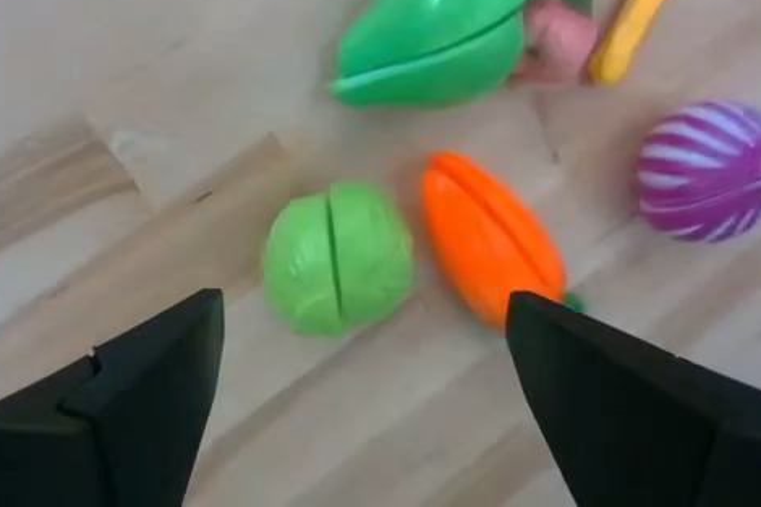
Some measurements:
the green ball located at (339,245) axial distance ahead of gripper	0.051m
